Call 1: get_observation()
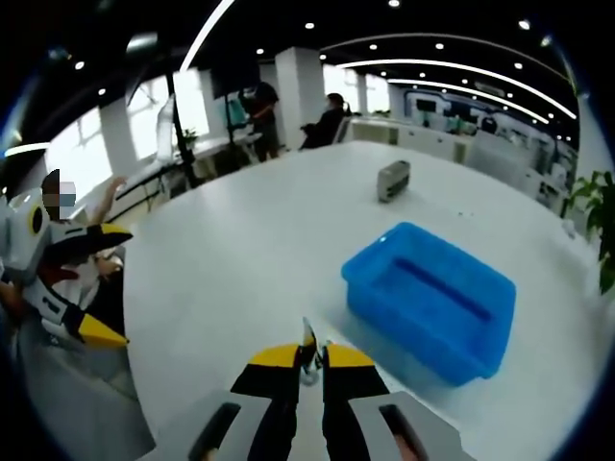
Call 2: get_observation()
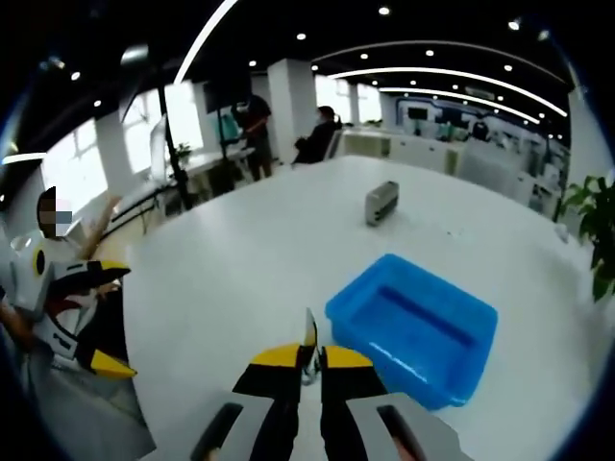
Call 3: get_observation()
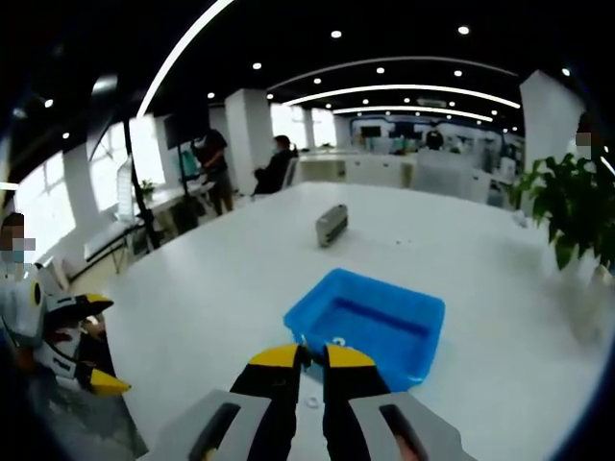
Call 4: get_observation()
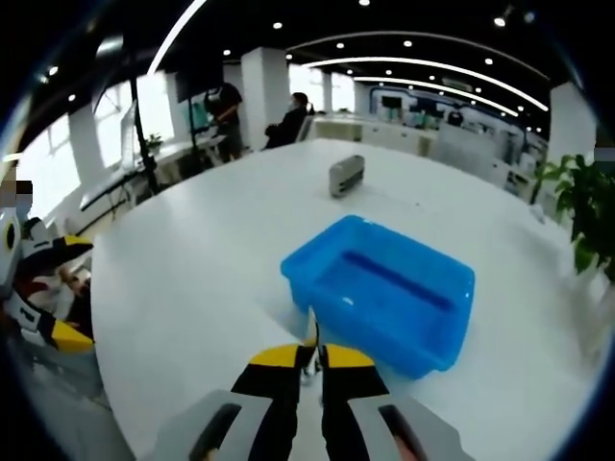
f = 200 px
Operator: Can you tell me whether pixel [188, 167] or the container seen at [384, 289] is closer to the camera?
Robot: The container seen at [384, 289] is the nearer one.
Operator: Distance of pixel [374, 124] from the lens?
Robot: Its depth is about 214.0 cm.
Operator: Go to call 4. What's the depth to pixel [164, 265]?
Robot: It's 26.1 cm away.
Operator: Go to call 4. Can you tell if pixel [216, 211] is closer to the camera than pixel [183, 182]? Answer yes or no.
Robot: Yes
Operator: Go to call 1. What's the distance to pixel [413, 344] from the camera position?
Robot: It's about 15.1 cm away.
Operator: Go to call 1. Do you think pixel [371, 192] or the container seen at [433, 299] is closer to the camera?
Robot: Going with the container seen at [433, 299].
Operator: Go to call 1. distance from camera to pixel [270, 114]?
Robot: Roughly 200.8 cm.
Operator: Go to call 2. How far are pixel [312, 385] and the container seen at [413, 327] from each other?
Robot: Estimated: 13.6 cm.
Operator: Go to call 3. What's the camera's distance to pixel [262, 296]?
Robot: Around 34.0 cm.
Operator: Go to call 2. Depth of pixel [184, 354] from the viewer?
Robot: Its depth is about 19.9 cm.
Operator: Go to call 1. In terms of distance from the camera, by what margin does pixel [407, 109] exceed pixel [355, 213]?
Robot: By about 377.3 cm.
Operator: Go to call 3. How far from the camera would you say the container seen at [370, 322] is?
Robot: Around 26.5 cm.
